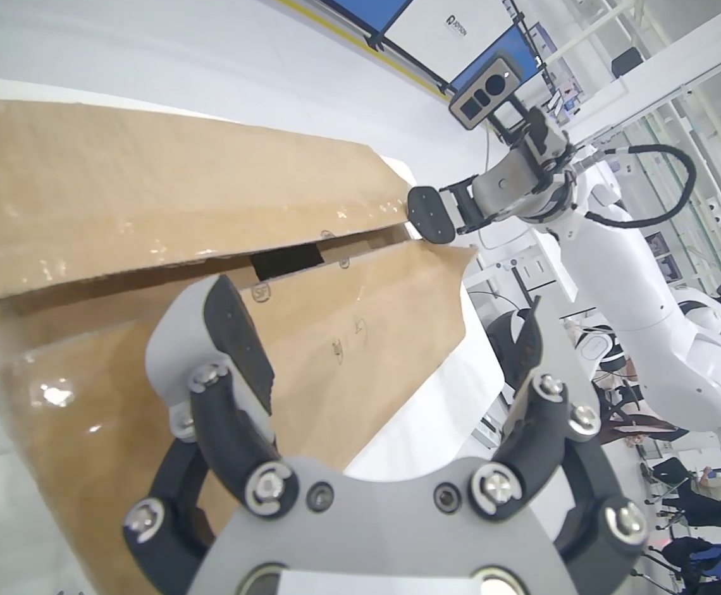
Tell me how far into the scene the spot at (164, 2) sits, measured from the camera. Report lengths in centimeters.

123.6 cm.

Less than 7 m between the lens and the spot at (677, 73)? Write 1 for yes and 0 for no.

1

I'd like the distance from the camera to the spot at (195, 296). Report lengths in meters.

0.096 m.

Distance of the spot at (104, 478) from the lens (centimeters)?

11.1 cm.

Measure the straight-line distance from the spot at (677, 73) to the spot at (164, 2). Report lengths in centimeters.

564.7 cm.

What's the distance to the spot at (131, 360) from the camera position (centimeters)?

12.7 cm.

